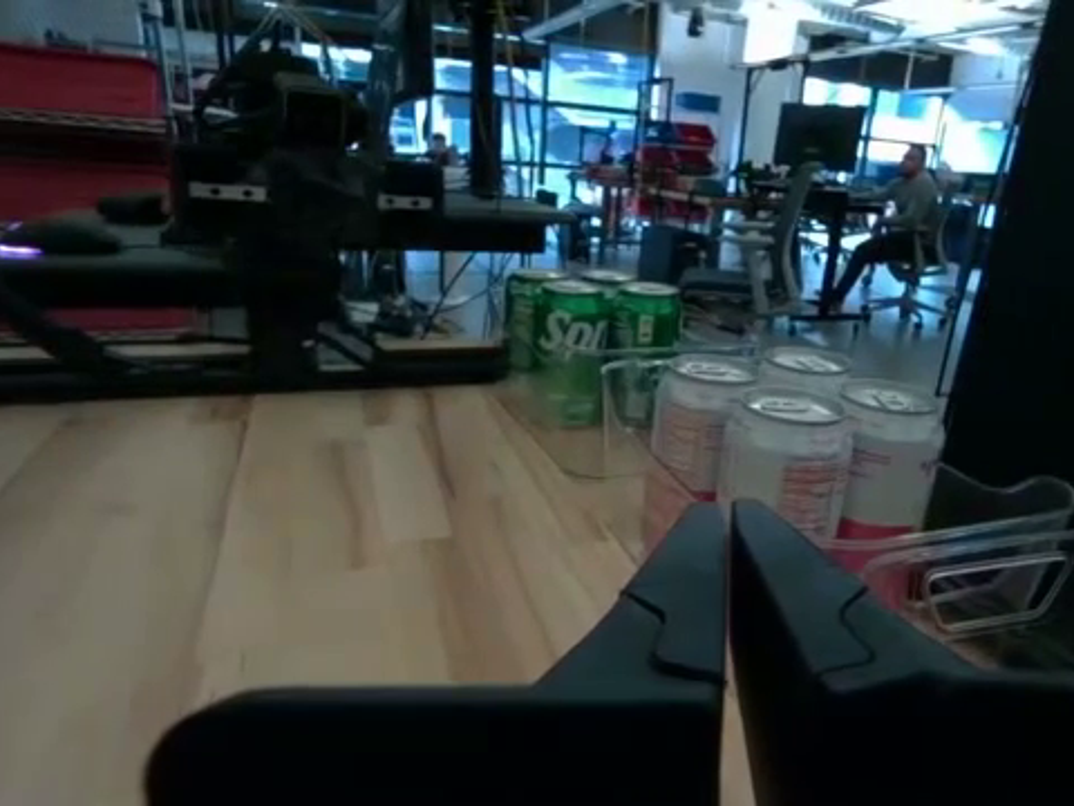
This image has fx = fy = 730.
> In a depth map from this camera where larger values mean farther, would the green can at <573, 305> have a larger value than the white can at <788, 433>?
Yes
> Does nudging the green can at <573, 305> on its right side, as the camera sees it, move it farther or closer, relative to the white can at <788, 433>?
Farther
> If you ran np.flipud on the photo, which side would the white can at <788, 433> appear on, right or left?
Right
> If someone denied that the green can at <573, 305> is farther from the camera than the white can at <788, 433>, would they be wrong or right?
Wrong
